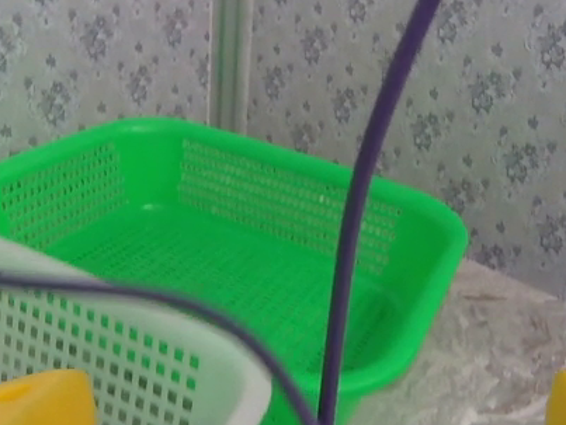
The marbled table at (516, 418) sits 40 centimetres from the camera.
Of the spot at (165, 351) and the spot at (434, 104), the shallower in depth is the spot at (165, 351).
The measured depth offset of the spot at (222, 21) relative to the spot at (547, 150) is 18 centimetres.
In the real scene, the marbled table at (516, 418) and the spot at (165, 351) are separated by 27 centimetres, point to point.
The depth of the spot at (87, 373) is 35 centimetres.
